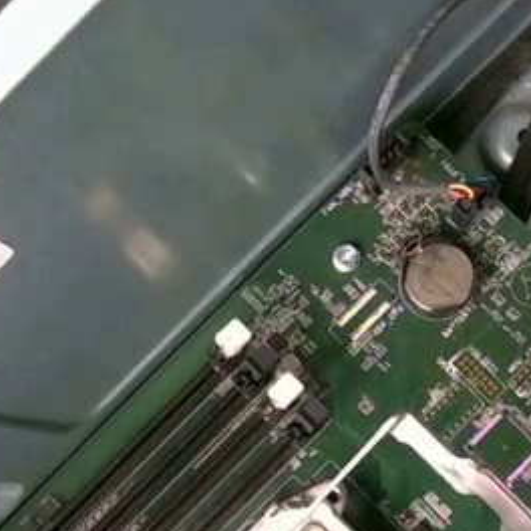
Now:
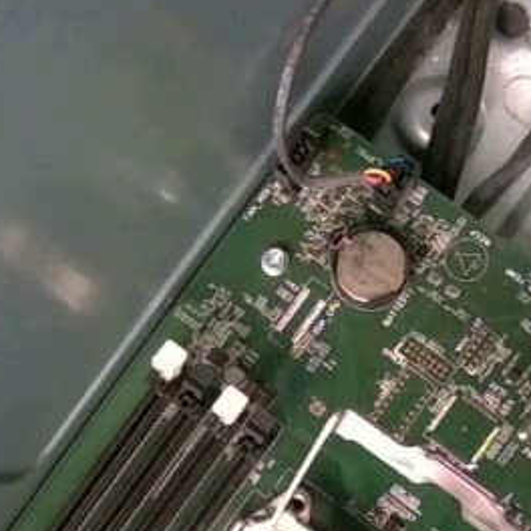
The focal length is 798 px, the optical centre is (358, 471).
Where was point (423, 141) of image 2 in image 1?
[505, 163]
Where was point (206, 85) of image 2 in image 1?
[319, 81]
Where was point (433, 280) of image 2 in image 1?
[496, 300]
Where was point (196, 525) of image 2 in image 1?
[232, 502]
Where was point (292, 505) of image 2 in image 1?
[330, 497]
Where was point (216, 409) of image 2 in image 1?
[270, 392]
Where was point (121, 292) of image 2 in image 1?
[199, 266]
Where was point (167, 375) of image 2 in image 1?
[228, 352]
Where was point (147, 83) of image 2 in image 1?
[271, 73]
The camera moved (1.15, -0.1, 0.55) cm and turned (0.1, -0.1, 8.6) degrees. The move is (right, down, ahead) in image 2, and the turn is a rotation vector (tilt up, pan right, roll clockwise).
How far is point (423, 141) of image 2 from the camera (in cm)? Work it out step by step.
Same point in image 1: (505, 163)
Lens distortion: small
Without the rotation = (505, 163) rotated by (-0.1, 0.1, -8.6) degrees = (459, 146)
Parallax in x = 459 - 423 = 36 px
Pixels from centre = 459 - 358 = 101 px
Depth = (focal length · move right - pixels from centre · move ahead) / parallax = (798 · 1.15 - 101 · 0.55) / 36 = (917.7 - 55.55) / 36 = 862.15 / 36 = 23.9 cm
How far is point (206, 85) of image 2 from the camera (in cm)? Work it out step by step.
Same point in image 1: (319, 81)
Lens distortion: small
Without the rotation = (319, 81) rotated by (-0.1, 0.1, -8.6) degrees = (263, 93)
Parallax in x = 263 - 206 = 57 px
Pixels from centre = 263 - 358 = -95 px
Depth = (focal length · move right - pixels from centre · move ahead) / parallax = (798 · 1.15 - (-95) · 0.55) / 57 = (917.7 - (-52.25)) / 57 = 969.95 / 57 = 17.0 cm
